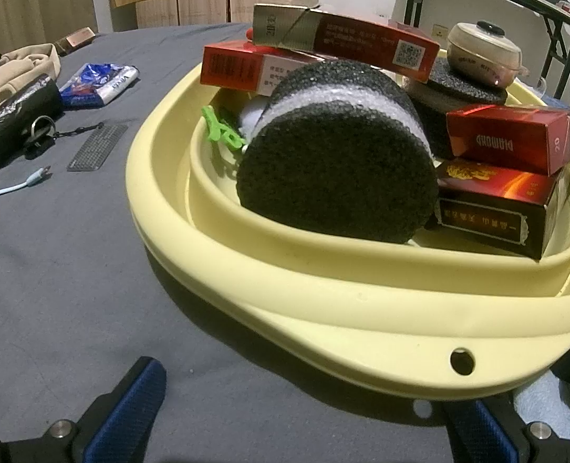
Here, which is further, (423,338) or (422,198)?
(422,198)

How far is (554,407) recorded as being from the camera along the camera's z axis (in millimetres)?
78

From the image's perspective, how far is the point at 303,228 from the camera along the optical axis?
0.116 metres

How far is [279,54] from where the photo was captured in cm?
14.4

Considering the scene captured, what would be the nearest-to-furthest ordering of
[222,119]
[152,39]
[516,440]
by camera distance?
[516,440] < [222,119] < [152,39]

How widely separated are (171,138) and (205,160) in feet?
0.079

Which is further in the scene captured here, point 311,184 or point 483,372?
point 311,184

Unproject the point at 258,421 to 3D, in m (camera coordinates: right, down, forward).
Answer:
(-0.009, 0.060, 0.089)

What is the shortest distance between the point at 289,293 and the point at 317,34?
0.125 m

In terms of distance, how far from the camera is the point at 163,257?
100 millimetres

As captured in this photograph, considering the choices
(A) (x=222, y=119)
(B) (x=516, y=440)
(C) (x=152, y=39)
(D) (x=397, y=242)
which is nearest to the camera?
(B) (x=516, y=440)

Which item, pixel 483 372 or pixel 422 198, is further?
pixel 422 198

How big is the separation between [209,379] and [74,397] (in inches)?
2.24

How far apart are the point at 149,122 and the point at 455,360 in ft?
0.538

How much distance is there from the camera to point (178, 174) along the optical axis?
0.487 ft

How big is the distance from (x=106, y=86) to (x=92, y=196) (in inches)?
5.63

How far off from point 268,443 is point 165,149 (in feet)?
0.438

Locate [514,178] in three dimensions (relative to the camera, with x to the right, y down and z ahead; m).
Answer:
(0.089, -0.024, 0.101)

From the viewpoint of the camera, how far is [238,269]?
0.291 feet

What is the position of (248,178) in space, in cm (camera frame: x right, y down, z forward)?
(-1.3, -1.8, 10.9)

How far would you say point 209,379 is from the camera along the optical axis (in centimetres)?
9.8

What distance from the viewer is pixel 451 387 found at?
0.066 metres

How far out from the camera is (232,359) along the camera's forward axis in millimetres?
103
